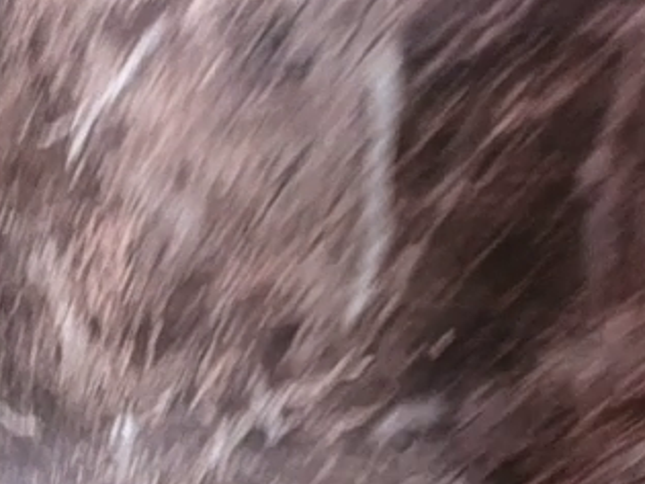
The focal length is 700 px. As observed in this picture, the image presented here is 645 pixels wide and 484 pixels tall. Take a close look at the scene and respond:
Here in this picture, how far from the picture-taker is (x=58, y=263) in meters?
0.174

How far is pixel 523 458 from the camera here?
0.094 metres

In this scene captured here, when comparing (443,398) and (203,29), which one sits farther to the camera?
(203,29)

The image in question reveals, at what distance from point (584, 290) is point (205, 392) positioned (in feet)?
0.270

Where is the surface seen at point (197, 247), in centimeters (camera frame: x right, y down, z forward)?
(-2.4, 0.1, 13.5)

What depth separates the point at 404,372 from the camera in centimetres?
10.6

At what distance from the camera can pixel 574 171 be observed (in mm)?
84

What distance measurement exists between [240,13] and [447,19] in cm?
4.2

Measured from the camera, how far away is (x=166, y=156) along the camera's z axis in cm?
13.8

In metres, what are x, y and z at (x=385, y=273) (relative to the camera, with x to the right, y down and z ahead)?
(0.010, 0.005, 0.106)

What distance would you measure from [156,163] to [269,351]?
0.045 m

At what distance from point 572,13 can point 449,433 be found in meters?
0.063

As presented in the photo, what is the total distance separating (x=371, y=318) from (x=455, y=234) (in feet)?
0.068

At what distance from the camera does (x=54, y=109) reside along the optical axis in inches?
6.56

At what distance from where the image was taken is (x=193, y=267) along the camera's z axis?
136 millimetres

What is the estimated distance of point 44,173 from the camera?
6.85 inches

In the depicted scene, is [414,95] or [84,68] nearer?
[414,95]

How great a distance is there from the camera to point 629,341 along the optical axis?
8.2cm

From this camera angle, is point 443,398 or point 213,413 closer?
point 443,398

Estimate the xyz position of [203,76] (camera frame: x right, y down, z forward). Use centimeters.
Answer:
(-2.2, -3.0, 12.7)

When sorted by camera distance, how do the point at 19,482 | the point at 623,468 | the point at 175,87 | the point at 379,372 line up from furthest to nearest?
the point at 19,482 → the point at 175,87 → the point at 379,372 → the point at 623,468

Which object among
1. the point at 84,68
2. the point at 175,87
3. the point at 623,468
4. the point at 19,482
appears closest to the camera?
the point at 623,468

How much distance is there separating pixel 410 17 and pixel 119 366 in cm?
10.7
